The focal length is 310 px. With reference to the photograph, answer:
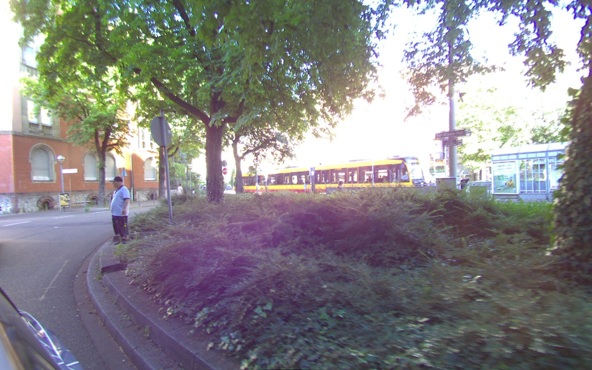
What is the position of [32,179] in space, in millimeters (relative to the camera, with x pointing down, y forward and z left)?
(-275, 21690, 18262)

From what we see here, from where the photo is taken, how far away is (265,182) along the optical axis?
45.0m

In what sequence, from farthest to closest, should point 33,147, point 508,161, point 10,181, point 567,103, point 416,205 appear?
point 567,103 > point 33,147 > point 10,181 > point 508,161 > point 416,205

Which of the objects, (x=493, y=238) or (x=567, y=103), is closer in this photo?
(x=493, y=238)

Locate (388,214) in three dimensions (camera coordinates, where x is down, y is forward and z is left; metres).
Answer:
(0.45, 4.69, -1.49)

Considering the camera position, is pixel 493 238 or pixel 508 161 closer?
pixel 493 238

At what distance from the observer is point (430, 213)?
4.65m

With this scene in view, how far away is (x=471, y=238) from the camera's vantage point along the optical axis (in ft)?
16.0

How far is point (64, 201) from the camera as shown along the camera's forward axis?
68.5 ft

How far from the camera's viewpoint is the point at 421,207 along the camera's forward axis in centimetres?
481

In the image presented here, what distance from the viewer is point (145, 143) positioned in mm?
32704

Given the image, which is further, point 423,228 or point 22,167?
point 22,167

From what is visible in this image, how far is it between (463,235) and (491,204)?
1.15 metres

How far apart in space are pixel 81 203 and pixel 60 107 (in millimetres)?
9518

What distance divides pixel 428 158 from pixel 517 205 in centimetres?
5063

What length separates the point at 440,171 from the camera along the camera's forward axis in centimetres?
5668

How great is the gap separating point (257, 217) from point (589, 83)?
13.1 feet

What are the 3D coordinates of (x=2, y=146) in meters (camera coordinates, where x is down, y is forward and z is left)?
(-2.40, 20.22, 18.96)

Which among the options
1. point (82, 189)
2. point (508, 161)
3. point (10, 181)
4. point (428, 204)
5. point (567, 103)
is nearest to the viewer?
point (428, 204)

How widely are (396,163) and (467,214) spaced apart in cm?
2163

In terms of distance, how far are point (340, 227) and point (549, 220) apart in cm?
311

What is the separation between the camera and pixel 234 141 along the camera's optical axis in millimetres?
23182

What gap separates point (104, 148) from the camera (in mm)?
24182
